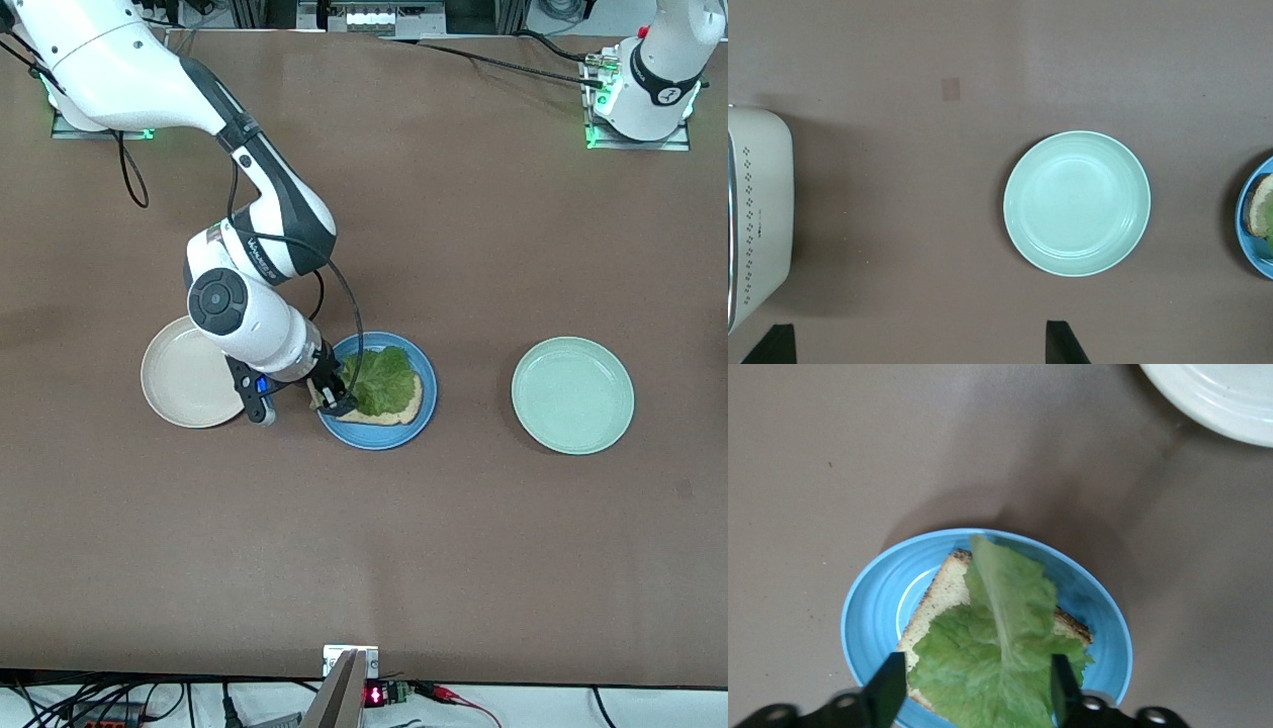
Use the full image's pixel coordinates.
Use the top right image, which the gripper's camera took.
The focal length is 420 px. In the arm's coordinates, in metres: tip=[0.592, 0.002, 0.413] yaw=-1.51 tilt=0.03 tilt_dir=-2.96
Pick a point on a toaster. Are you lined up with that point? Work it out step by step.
Toaster: at (751, 222)
Going straight down, the gripper lands at: (941, 181)
Gap right in the image ≈ -0.196 m
Gap up in the image ≈ -0.019 m
Image right, in the arm's axes = (cos(yaw), sin(yaw)) = (cos(-1.51), sin(-1.51)) = (0.061, -0.998)
Image up, in the arm's axes = (-sin(yaw), cos(yaw)) = (0.998, 0.061)
Move = gap right × image right + gap up × image up = -0.196 × (0.061, -0.998) + (-0.019) × (0.998, 0.061) = (-0.031, 0.194) m
New position = tip + move = (0.592, 0.002) + (-0.031, 0.194) = (0.561, 0.196) m
Distance to move = √((-0.031)² + 0.194²) = 0.196 m
Lined up (within 0.02 m)? 0.196 ≥ 0.02, so no
